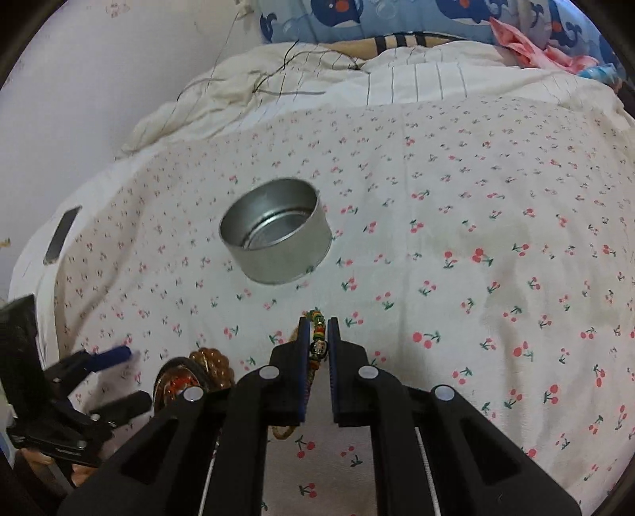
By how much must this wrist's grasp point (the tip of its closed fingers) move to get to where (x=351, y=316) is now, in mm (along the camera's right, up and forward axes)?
(22, 1, 40)

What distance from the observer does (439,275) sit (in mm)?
166

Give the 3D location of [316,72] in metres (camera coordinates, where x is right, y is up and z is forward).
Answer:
(-0.007, 0.630, 0.609)

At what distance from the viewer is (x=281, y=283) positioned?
214mm

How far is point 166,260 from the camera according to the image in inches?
11.64

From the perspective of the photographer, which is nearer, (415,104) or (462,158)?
(462,158)

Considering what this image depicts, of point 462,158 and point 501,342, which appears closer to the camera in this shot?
point 501,342

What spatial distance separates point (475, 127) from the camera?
0.258m

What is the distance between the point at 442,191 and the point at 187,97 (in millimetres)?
802

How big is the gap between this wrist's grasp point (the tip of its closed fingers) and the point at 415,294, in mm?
73

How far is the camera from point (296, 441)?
12.9cm

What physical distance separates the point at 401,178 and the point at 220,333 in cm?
24.1

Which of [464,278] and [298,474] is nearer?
[298,474]

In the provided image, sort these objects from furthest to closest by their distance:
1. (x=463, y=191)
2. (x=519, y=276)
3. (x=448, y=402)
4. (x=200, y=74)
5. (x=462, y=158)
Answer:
(x=200, y=74) > (x=462, y=158) > (x=463, y=191) > (x=519, y=276) > (x=448, y=402)

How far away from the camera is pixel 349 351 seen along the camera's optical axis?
9.4 cm

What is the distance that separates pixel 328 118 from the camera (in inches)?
15.97

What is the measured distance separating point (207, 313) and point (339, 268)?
132 millimetres

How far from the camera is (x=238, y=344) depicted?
0.612 ft

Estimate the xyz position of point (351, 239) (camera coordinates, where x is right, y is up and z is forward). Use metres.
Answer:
(0.030, 0.024, 0.222)

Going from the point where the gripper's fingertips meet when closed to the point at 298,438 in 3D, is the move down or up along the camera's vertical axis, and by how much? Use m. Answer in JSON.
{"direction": "down", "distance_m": 0.075}

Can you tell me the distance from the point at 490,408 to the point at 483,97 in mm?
522

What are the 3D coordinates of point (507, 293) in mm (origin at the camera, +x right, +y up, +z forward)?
(137, -19, 138)

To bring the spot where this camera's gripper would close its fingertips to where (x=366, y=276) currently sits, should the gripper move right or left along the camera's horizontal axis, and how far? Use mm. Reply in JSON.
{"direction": "right", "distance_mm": 36}

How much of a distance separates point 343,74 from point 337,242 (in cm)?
63.1

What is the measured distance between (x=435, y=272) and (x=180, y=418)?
0.582ft

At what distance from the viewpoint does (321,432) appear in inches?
5.10

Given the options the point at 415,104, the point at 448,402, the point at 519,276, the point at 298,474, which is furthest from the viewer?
the point at 415,104
